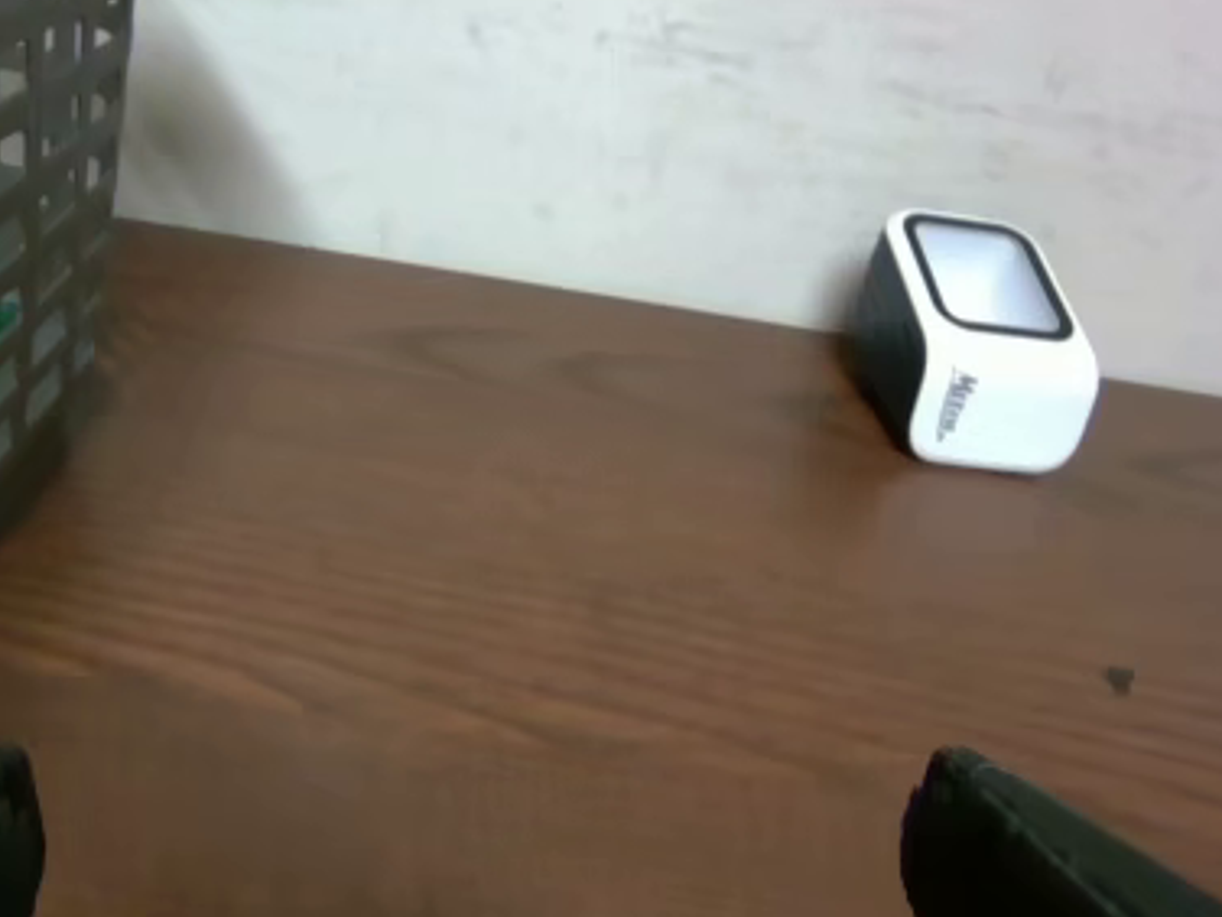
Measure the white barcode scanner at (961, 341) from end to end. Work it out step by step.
True span ≈ 12.1 cm
Edge pixels: (850, 325), (1094, 360)
Span in the image = sqrt((1094 - 850)^2 + (360 - 325)^2) = 246 px
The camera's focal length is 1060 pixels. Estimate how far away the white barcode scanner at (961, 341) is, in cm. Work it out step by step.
Depth = focal length * true span / span in the image = 1060 * 12.1 / 246 = 52.1 cm
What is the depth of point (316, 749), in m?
0.306
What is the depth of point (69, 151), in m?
0.350
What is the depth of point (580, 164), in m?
0.584
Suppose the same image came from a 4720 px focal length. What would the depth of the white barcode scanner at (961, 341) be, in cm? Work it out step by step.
Depth = focal length * true span / span in the image = 4720 * 12.1 / 246 = 232.2 cm
